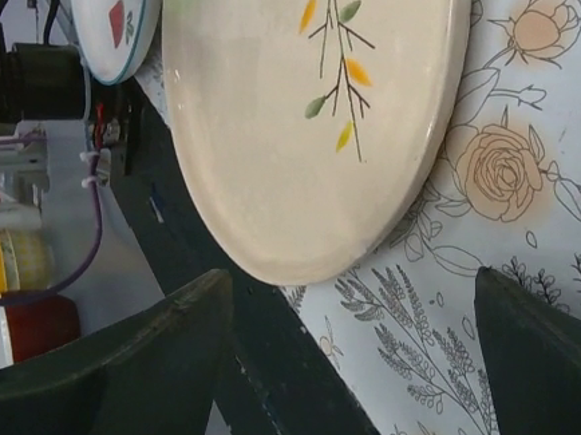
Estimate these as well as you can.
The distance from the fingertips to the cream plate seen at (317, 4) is 4.0 inches.
